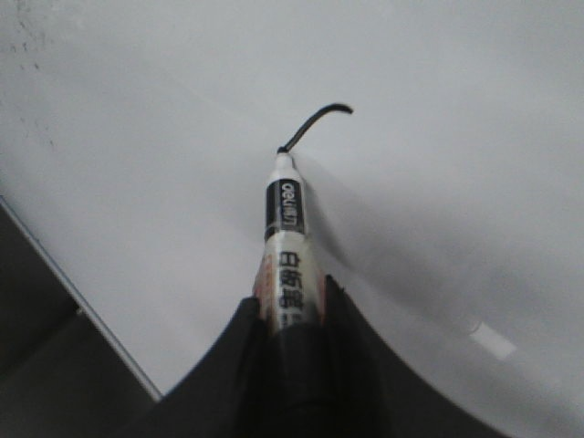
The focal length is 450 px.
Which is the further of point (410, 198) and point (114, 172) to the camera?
point (114, 172)

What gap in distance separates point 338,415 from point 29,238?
1.648 ft

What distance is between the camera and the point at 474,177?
139 mm

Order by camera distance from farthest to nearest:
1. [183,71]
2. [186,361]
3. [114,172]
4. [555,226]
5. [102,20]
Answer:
[186,361]
[114,172]
[102,20]
[183,71]
[555,226]

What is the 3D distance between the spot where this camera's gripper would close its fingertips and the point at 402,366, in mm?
41

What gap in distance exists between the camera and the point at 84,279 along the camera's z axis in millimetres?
412

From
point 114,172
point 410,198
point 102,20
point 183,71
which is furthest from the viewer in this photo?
point 114,172

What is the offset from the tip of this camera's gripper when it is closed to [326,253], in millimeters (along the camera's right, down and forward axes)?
(13, -13, 77)

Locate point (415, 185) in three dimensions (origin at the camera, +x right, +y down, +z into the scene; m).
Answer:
(0.043, -0.008, 0.153)

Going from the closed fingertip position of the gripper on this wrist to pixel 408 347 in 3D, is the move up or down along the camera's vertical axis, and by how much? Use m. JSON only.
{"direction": "down", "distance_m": 0.023}

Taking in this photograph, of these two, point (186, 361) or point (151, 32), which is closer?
point (151, 32)

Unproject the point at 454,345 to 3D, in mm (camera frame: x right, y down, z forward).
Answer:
(59, 49, 162)

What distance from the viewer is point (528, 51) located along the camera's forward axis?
0.12 m

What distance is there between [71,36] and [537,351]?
11.44 inches

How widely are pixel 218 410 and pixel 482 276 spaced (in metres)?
0.11

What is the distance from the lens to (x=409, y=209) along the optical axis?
0.517ft

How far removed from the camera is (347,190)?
6.86 inches

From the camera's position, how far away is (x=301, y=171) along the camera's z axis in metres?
0.19

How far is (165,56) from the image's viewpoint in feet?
0.73

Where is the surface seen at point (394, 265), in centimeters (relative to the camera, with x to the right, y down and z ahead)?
(4.0, 2.1, 17.0)

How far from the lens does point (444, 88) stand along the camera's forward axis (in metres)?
0.14

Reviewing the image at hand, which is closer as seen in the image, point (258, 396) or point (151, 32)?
point (258, 396)

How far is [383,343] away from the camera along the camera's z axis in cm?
8.7

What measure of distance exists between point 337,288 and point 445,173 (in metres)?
0.06

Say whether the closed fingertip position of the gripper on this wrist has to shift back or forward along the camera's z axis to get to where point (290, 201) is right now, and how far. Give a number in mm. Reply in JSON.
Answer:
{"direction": "forward", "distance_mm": 39}

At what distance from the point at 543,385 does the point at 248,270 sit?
139mm

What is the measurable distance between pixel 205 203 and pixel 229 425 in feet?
0.61
